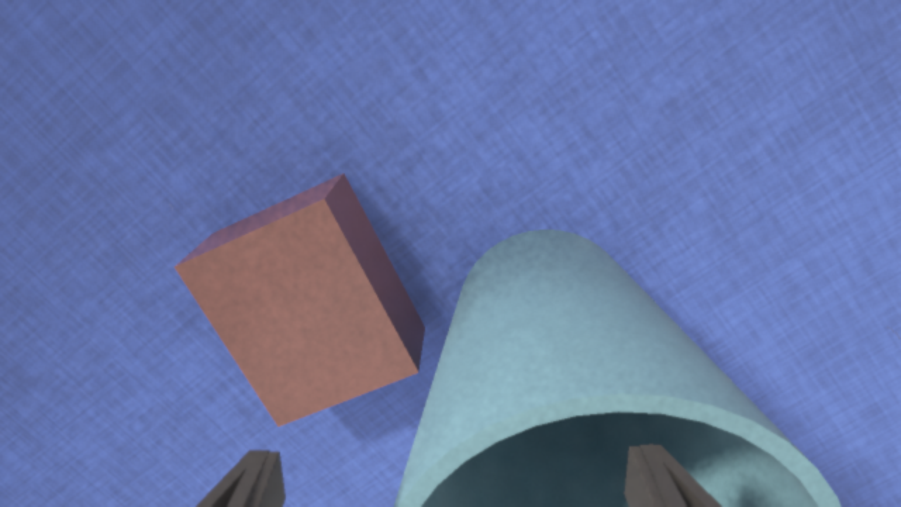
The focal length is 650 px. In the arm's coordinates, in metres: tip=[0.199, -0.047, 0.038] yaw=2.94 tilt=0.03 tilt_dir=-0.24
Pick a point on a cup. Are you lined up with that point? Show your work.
Cup: at (582, 358)
Where the gripper would land: (455, 454)
Gap right in the picture ≈ 0.020 m
Gap up in the picture ≈ 0.008 m
Picture right, in the arm's axes = (cos(yaw), sin(yaw)) = (cos(2.94), sin(2.94)) = (-0.980, 0.200)
Picture up, in the arm's axes = (-sin(yaw), cos(yaw)) = (-0.200, -0.980)
Move = gap right × picture right + gap up × picture up = 0.020 × (-0.980, 0.200) + 0.008 × (-0.200, -0.980) = (-0.021, -0.004) m
Target = tip + move = (0.199, -0.047) + (-0.021, -0.004) = (0.178, -0.051) m
Length of the move = √((-0.021)² + (-0.004)²) = 0.021 m
Lined up (within 0.02 m)? 0.021 ≥ 0.02, so no
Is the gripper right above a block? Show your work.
Block: at (307, 302)
Where the gripper would land: (455, 454)
Gap right in the picture ≈ -0.042 m
Gap up in the picture ≈ -0.013 m (measured in the arm's xy plane; from this camera angle, the point appears above the landing spot)
Picture right, in the arm's axes = (cos(yaw), sin(yaw)) = (cos(2.94), sin(2.94)) = (-0.980, 0.200)
Picture up, in the arm's axes = (-sin(yaw), cos(yaw)) = (-0.200, -0.980)
Move = gap right × picture right + gap up × picture up = -0.042 × (-0.980, 0.200) + (-0.013) × (-0.200, -0.980) = (0.044, 0.004) m
Target = tip + move = (0.199, -0.047) + (0.044, 0.004) = (0.243, -0.043) m
Length of the move = √(0.044² + 0.004²) = 0.044 m
Lined up (within 0.02 m)? 0.044 ≥ 0.02, so no
